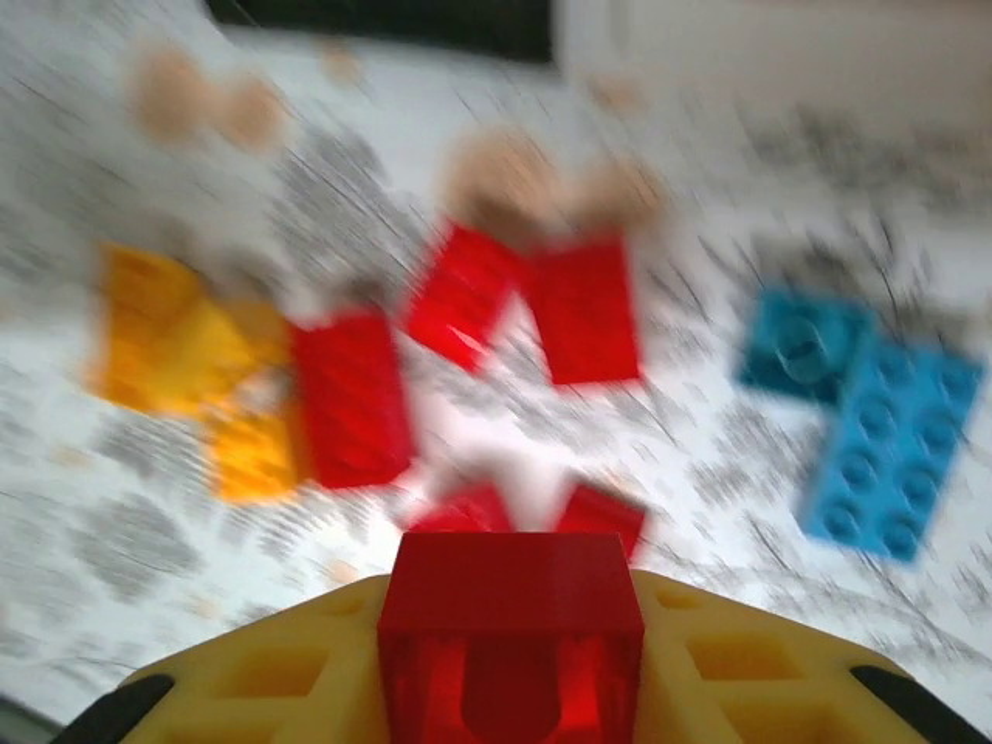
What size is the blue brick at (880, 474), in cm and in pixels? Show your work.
Actual size ≈ 6.0 cm
Edge pixels: (854, 546), (926, 348)
Apparent size = sqrt((926 - 854)^2 + (546 - 348)^2) = 211 px
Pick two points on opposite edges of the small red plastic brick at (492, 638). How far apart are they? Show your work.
Actual size ≈ 3.1 cm
Edge pixels: (378, 638), (642, 638)
Apparent size = 642 - 378 = 264 px
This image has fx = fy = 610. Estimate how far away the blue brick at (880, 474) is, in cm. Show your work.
Distance = focal length * actual size / apparent size = 610 * 6.0 / 211 = 17.3 cm
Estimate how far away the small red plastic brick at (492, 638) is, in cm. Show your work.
Distance = focal length * actual size / apparent size = 610 * 3.1 / 264 = 7.2 cm
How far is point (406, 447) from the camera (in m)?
0.22
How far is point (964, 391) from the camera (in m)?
0.16
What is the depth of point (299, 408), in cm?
22.1
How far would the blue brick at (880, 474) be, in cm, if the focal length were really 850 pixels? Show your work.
Distance = focal length * actual size / apparent size = 850 * 6.0 / 211 = 24.2 cm
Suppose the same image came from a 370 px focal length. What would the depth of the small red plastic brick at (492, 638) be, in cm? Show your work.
Distance = focal length * actual size / apparent size = 370 * 3.1 / 264 = 4.3 cm
